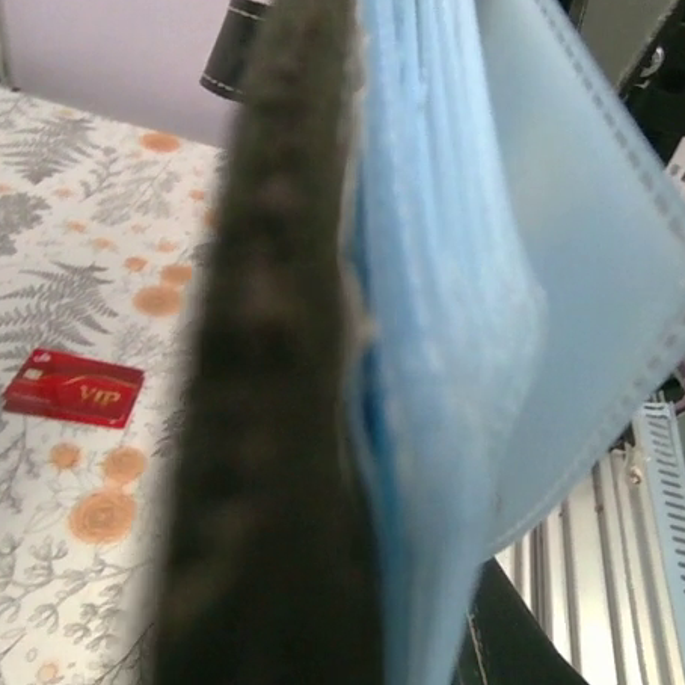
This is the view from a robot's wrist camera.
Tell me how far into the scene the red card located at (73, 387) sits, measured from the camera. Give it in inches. 19.1 inches
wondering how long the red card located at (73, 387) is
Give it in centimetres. 8.9 centimetres
